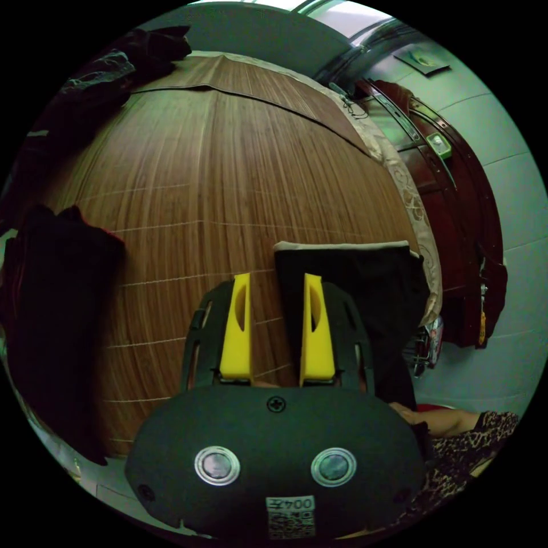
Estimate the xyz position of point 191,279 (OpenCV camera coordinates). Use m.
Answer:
(-0.100, 0.001, 0.175)

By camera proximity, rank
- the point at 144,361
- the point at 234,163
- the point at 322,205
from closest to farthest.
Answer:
the point at 144,361 → the point at 234,163 → the point at 322,205

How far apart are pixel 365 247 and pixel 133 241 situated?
0.383 metres

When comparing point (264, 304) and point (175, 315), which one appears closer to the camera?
point (175, 315)

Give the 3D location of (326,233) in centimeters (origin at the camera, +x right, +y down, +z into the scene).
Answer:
(9.8, -8.9, 29.9)

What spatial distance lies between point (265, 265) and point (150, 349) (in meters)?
0.182

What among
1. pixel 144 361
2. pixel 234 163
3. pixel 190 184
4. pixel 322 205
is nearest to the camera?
pixel 144 361

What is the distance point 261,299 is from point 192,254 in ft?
0.348

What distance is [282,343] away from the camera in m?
0.216

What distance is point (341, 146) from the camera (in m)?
0.435

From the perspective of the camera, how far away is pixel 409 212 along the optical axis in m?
0.658

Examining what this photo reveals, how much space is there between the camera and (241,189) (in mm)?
227

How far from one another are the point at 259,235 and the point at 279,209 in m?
0.065

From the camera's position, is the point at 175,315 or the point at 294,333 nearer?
the point at 175,315

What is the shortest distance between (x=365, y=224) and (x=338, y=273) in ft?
0.771

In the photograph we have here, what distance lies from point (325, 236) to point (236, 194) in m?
0.178

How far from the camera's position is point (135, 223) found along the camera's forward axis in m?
0.149

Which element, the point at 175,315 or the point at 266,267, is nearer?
the point at 175,315

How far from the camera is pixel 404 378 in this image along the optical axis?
347 millimetres

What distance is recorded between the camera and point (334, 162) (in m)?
0.377

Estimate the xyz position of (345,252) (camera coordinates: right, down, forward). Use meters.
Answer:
(0.116, -0.045, 0.257)

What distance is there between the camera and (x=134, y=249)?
0.146m

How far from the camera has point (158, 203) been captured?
0.543ft
